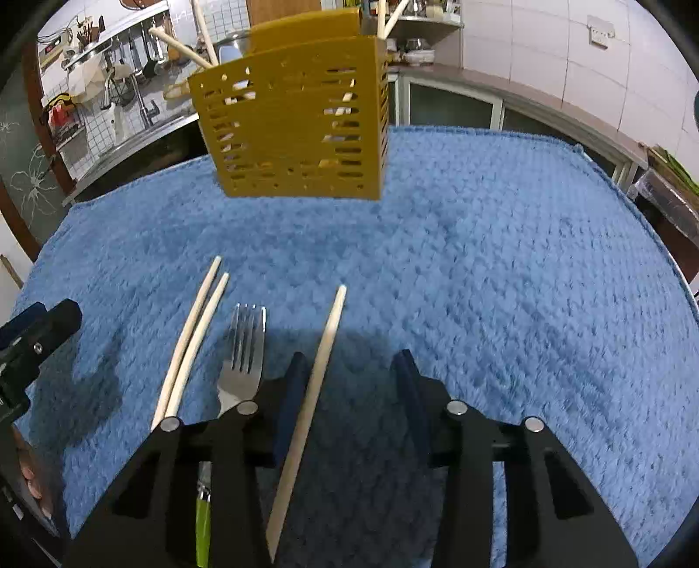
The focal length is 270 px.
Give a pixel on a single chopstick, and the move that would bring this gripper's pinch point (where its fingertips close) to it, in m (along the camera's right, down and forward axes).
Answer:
(323, 362), offset (-0.014, 0.000, -0.003)

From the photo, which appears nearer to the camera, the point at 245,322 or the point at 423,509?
the point at 423,509

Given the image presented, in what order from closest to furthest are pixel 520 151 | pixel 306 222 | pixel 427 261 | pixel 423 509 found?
pixel 423 509
pixel 427 261
pixel 306 222
pixel 520 151

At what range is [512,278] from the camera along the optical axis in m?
0.151

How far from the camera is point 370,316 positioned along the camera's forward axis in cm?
14.3

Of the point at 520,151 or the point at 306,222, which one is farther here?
the point at 520,151

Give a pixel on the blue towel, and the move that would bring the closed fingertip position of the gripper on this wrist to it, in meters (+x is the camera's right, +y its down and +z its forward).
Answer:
(502,261), offset (0.100, -0.053, 0.031)

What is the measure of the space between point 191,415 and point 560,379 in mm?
198

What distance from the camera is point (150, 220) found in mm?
234

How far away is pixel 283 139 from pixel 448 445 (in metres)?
0.213

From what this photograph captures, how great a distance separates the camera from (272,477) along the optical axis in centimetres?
9.3

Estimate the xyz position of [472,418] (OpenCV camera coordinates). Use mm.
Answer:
(37, 40, 68)

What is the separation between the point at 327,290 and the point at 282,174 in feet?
0.385

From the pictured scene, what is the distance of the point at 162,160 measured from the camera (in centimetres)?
77.1

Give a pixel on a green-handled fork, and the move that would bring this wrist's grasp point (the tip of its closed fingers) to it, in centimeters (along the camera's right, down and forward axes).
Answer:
(245, 349), offset (-5.8, -0.3, 0.5)

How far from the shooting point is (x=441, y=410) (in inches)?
3.00

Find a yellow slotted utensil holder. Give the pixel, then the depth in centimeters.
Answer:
(297,127), 17.1 centimeters

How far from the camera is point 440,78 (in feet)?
2.678

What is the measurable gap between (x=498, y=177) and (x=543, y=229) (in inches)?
3.27

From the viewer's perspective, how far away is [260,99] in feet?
0.506

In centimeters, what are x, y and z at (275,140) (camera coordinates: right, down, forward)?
(-5.9, -11.4, 18.2)
